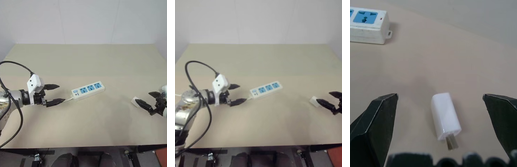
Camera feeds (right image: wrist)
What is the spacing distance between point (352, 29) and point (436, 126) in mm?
204

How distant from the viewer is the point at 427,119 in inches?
7.23

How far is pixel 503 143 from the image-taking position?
0.265ft

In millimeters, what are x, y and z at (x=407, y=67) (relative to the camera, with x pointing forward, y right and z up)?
(229, -42, 26)

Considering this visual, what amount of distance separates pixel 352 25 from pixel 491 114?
24.3 centimetres

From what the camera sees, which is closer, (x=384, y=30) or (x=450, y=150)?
(x=450, y=150)

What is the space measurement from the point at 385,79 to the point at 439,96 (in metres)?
0.086

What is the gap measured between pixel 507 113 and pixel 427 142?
0.115m

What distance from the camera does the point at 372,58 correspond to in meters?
0.229

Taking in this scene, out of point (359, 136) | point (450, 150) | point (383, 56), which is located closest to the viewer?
point (359, 136)

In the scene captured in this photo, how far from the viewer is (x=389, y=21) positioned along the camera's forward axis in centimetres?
29.0

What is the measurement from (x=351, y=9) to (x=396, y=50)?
10.7cm

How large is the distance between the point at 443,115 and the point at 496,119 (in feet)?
0.288

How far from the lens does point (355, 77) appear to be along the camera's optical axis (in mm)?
204

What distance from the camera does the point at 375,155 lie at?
0.062 metres

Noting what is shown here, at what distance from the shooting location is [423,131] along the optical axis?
174 millimetres

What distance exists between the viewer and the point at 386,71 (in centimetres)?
21.7

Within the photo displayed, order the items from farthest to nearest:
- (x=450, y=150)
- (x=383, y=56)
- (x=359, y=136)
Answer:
(x=383, y=56) > (x=450, y=150) > (x=359, y=136)

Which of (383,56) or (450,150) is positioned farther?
(383,56)

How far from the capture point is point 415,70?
22.7 cm

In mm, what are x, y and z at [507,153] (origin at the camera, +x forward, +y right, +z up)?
(78, 41, -39)

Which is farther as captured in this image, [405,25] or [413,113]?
[405,25]

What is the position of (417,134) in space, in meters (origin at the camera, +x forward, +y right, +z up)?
(0.171, -0.020, -0.063)
